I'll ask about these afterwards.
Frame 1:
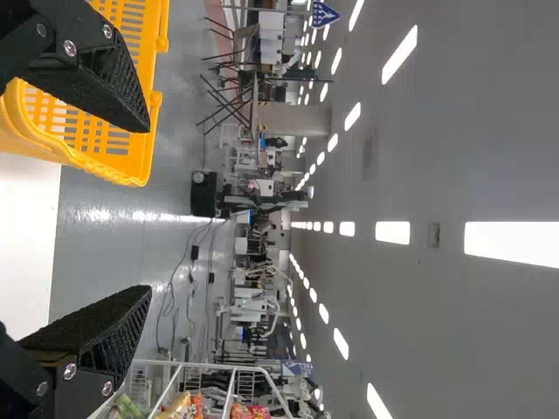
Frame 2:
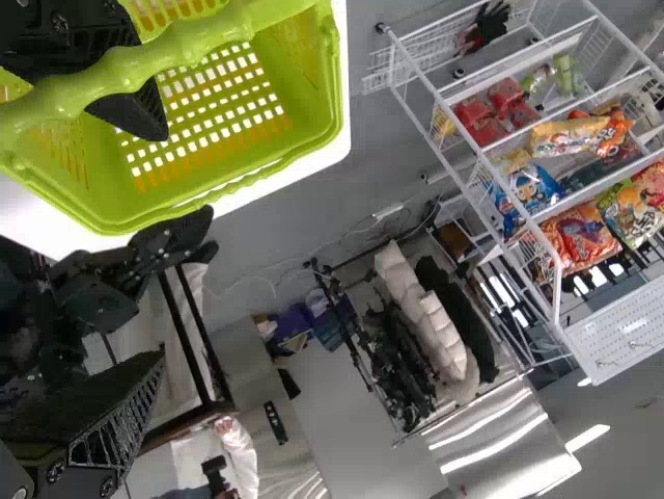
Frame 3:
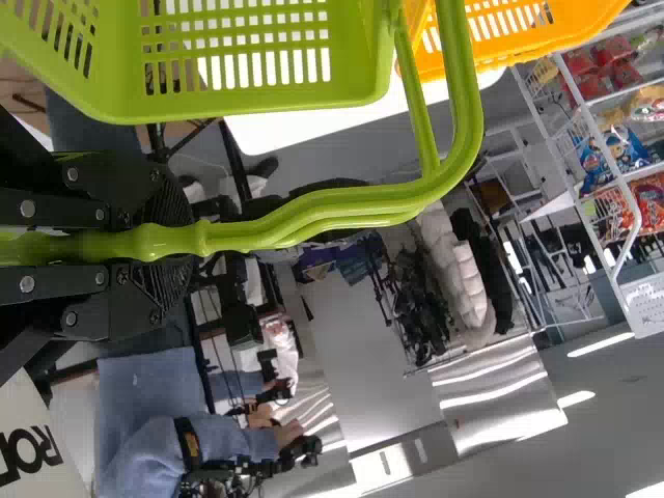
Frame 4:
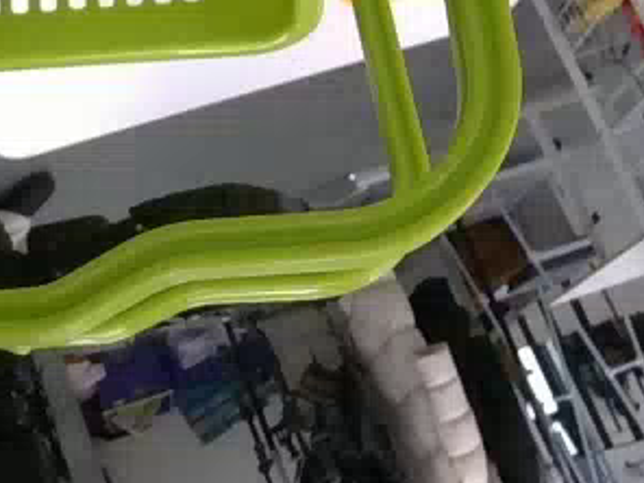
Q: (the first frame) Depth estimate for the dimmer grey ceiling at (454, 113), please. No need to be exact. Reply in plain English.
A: Maybe 3.2 meters.
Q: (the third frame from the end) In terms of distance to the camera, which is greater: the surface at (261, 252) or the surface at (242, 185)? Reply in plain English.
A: Farther: the surface at (261, 252)
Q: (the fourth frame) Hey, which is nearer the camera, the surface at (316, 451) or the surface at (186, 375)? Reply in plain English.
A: The surface at (316, 451) is the nearer one.
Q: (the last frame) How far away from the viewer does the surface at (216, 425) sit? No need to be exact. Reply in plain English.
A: The camera is 4.3 meters from the surface at (216, 425).
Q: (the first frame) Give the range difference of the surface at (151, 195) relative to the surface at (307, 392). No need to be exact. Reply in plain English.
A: -0.5 meters.
